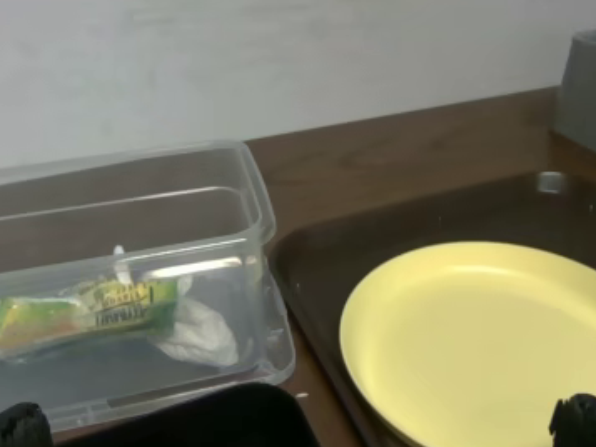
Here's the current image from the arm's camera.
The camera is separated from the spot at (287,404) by 25.2 centimeters.
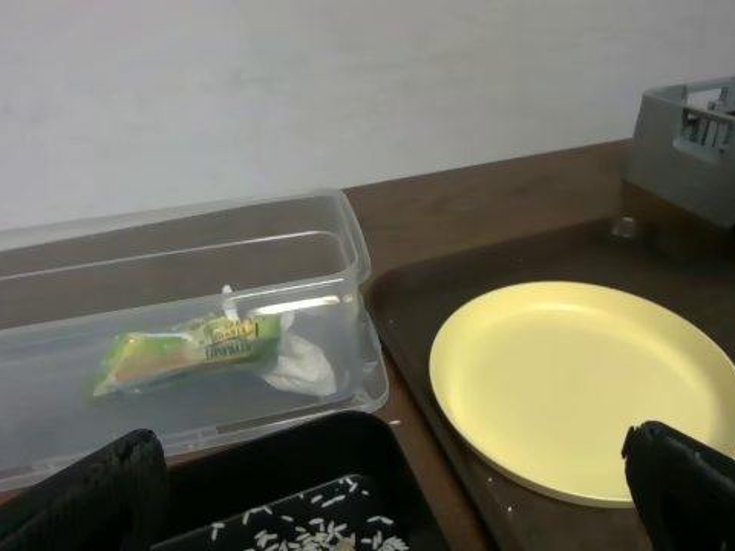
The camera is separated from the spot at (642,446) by 8.3 centimeters.
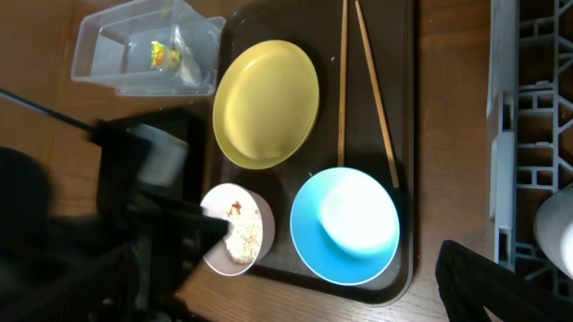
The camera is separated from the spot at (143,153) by 22.4 centimeters.
